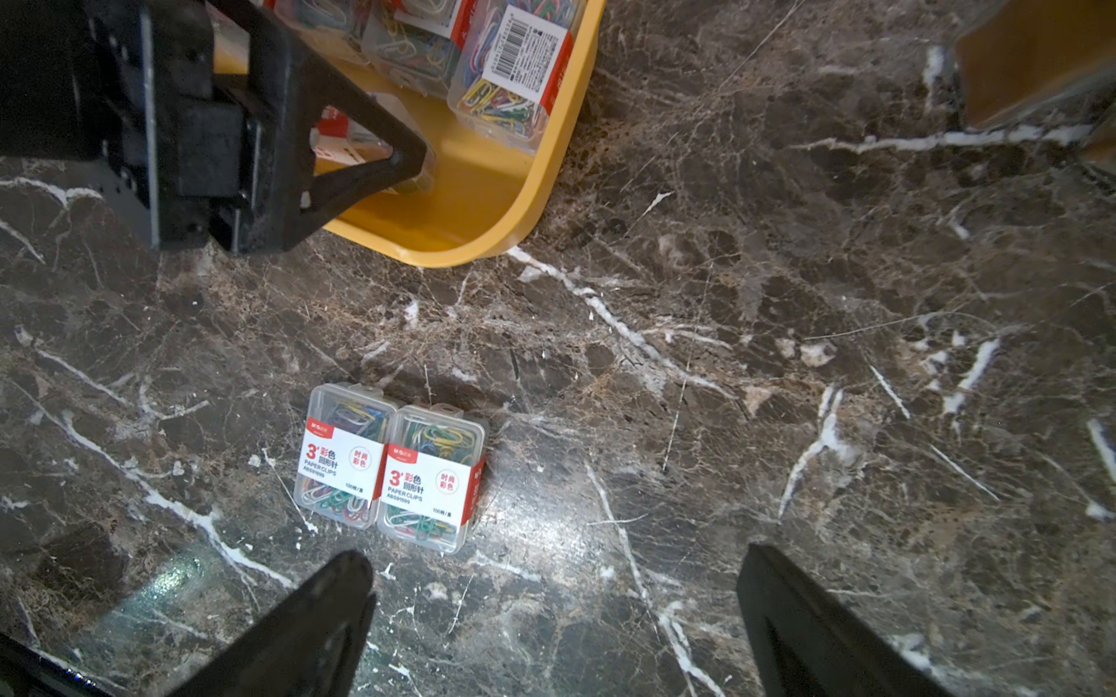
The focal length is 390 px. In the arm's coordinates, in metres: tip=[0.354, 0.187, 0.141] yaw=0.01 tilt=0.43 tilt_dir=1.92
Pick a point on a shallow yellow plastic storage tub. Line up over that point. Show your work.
Shallow yellow plastic storage tub: at (459, 223)
Spot straight below the gripper: (592, 428)
Gap right in the image: about -0.076 m
Gap up in the image: about 0.107 m
Image right, in the arm's axes = (cos(yaw), sin(yaw)) = (cos(0.01), sin(0.01)) = (1.000, 0.010)
Image up, in the arm's axes = (-sin(yaw), cos(yaw)) = (-0.010, 1.000)
Move = gap right * image right + gap up * image up = -0.076 * (1.000, 0.010) + 0.107 * (-0.010, 1.000) = (-0.077, 0.106) m
New position = tip + move = (0.354, 0.187) + (-0.077, 0.106) = (0.277, 0.293) m
Distance to move = sqrt((-0.077)^2 + 0.106^2) = 0.131 m
Lined up to begin with (within 0.02 m)? 0.131 >= 0.02, so no
